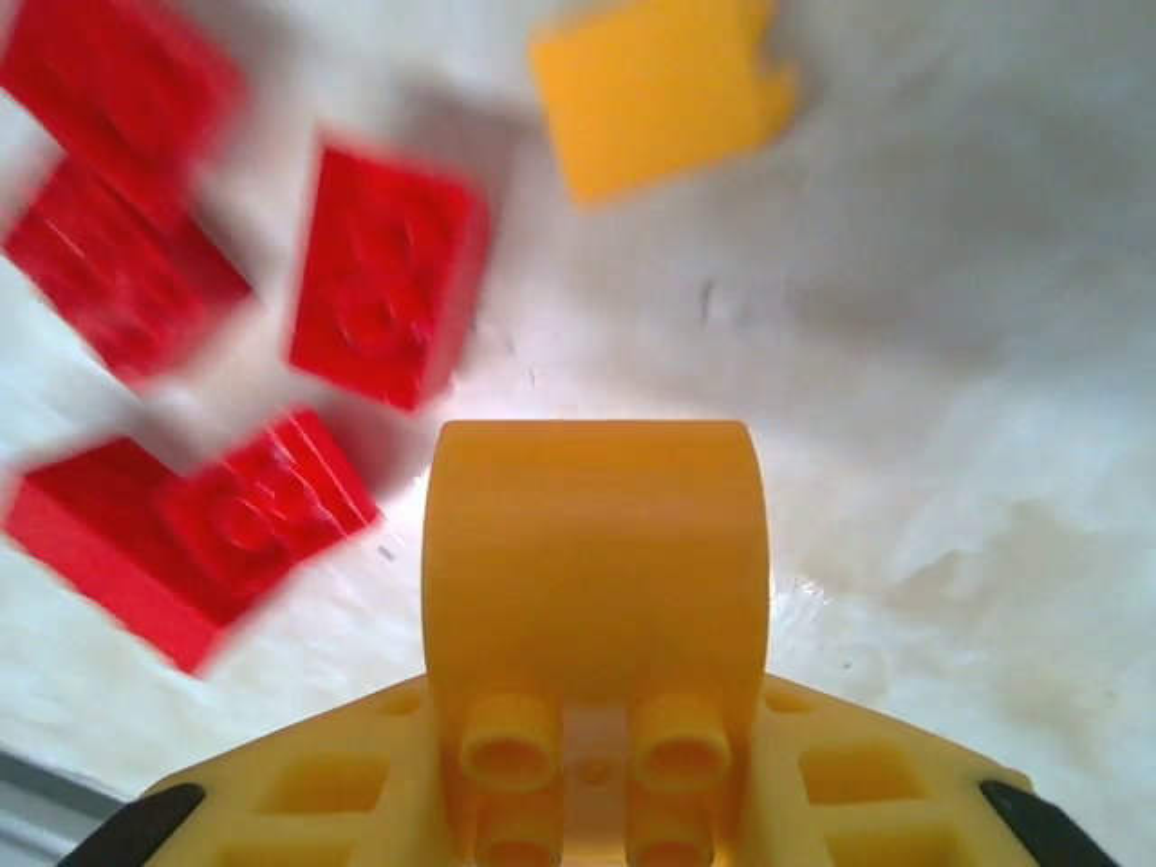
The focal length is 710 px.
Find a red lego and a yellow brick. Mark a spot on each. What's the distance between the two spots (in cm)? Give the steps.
Red lego: at (400, 239), depth: about 13.6 cm
Yellow brick: at (656, 89), depth: about 12.5 cm
Difference in the image plane: about 5.3 cm
Depth difference = 13.6 - 12.5 = 1.1 cm
Total distance = sqrt(difference in the image plane^2 + depth difference^2) = sqrt(5.3^2 + 1.1^2) = 5.4 cm
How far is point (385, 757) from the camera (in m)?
0.069
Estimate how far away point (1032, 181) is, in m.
0.130
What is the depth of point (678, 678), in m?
0.072
